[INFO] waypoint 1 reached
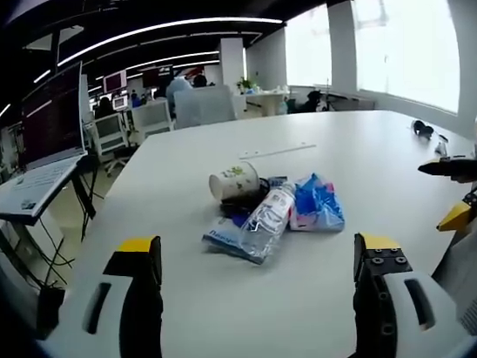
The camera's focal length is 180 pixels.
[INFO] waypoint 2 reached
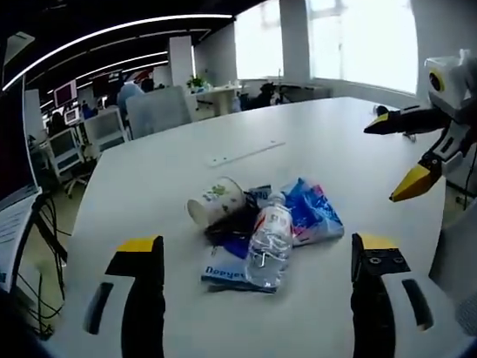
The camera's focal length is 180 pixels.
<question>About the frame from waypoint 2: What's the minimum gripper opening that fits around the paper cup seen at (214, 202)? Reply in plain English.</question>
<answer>About 5.4 cm.</answer>
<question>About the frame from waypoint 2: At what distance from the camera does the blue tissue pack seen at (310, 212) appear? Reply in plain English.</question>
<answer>It's 28.5 cm away.</answer>
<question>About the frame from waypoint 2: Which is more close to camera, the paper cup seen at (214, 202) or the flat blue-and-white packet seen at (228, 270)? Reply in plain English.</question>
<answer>The flat blue-and-white packet is closest.</answer>
